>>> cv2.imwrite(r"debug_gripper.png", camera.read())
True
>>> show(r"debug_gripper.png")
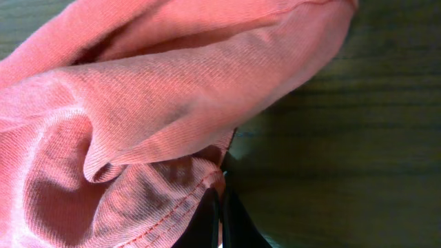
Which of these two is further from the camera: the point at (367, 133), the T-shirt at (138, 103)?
That would be the point at (367, 133).
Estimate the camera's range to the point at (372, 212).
About 8.6cm.
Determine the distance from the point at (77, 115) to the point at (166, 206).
4.9cm or so.
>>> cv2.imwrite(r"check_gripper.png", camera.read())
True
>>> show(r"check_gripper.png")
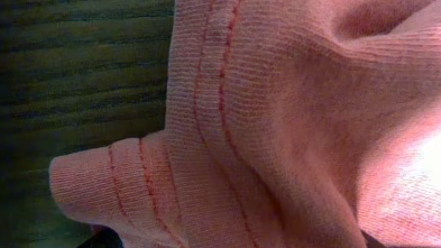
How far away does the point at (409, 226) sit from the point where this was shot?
10.1cm, roughly.
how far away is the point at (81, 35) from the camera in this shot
It's 8.8cm away.
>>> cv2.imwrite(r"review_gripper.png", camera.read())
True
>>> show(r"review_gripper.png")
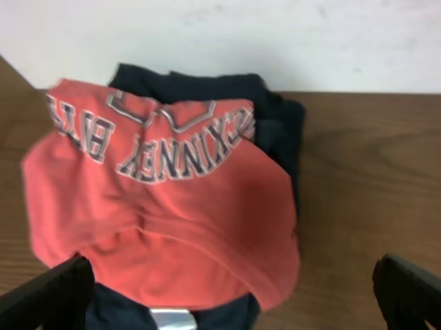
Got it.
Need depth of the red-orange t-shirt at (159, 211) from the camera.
Approximately 28.8cm.
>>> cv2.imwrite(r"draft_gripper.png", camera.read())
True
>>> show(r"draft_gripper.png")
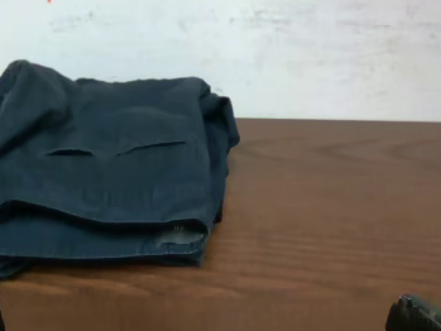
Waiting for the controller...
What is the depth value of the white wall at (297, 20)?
It's about 56.8cm away.
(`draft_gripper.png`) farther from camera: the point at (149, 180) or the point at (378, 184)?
the point at (378, 184)
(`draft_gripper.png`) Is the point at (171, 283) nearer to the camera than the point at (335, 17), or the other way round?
The point at (171, 283) is closest.
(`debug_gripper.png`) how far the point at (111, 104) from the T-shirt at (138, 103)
Around 0.8cm, point to point.
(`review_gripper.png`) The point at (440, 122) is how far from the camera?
I'd estimate 38.4cm.
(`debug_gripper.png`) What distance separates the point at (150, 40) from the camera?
Looks like 9.7cm.
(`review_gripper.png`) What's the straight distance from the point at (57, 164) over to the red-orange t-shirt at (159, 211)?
approx 11.0cm
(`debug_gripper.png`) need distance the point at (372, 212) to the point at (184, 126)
My estimate is 8.0cm.
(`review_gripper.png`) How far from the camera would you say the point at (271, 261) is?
Around 26.1cm.
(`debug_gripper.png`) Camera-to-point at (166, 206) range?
I'd say 9.1cm.
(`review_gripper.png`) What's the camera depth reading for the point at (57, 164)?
About 29.5cm from the camera.
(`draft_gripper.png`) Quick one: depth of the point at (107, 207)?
It's about 28.0cm away.
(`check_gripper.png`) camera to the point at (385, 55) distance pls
About 7.9cm.
